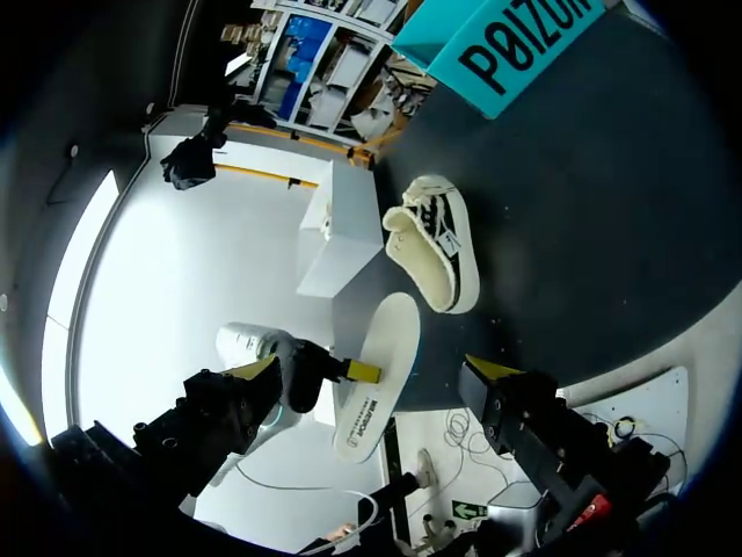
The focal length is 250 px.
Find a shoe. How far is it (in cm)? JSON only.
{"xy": [435, 245], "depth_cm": 32.6}
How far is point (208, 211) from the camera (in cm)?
161.7
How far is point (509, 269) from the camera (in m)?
0.298
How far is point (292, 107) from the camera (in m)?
1.837
